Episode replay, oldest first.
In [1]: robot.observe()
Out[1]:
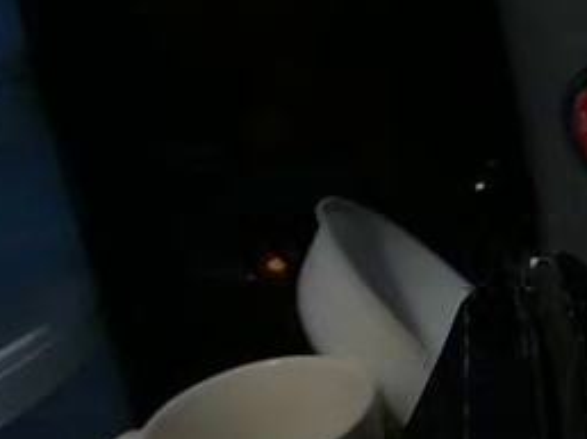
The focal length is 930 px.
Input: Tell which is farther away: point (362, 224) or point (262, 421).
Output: That's point (362, 224).
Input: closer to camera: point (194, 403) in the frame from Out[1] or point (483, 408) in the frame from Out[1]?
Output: Pretty sure it's point (483, 408) in the frame from Out[1].
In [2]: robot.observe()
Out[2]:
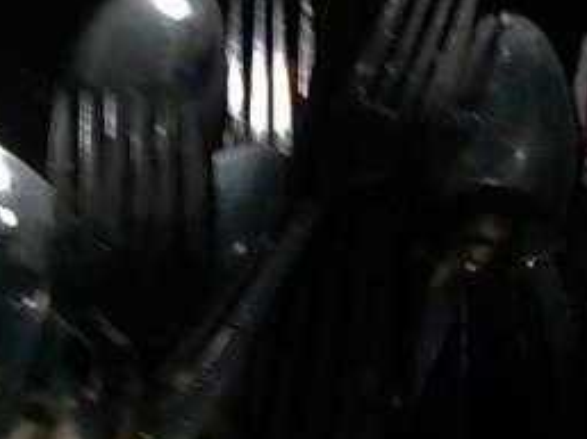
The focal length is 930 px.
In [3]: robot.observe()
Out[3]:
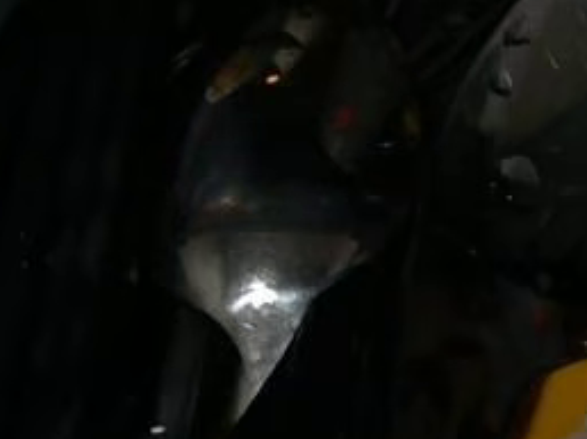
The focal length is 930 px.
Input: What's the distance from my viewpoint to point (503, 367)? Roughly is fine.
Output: Maybe 10 cm.
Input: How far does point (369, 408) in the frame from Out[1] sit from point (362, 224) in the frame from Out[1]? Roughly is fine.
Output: Around 13 cm, point to point.
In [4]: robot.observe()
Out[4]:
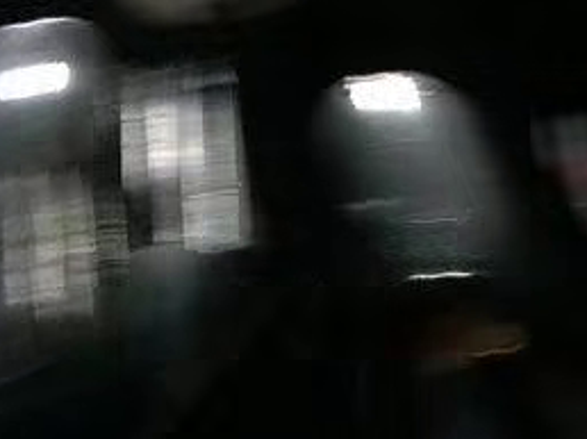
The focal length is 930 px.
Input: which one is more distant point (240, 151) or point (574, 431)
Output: I'd go with point (240, 151).
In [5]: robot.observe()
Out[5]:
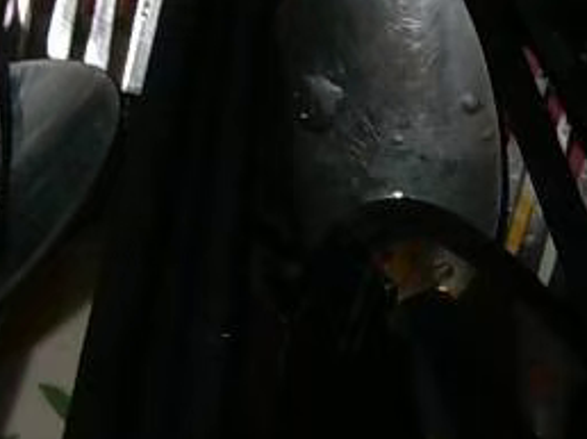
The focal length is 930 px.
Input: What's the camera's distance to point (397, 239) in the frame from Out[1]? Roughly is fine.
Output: Roughly 46 cm.
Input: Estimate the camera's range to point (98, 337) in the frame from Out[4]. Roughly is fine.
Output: Looks like 17 cm.
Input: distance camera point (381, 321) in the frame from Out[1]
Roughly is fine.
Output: Estimated at 35 cm.
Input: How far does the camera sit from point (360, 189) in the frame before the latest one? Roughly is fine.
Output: Around 18 cm.
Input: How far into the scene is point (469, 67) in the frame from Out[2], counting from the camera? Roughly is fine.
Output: Looks like 21 cm.
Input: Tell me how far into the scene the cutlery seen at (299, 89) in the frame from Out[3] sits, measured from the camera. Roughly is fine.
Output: Looks like 13 cm.
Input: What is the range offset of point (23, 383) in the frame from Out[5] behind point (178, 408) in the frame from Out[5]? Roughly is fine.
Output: Point (23, 383) in the frame from Out[5] is 3 cm farther back.
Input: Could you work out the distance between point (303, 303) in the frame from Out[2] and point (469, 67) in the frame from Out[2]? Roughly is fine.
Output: Around 7 cm, point to point.
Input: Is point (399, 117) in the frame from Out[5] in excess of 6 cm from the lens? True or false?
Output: true
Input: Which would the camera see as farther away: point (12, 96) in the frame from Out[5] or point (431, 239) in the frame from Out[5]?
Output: The farther one is point (12, 96) in the frame from Out[5].
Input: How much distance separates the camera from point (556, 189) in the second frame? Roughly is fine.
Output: The camera is 19 cm from point (556, 189) in the second frame.
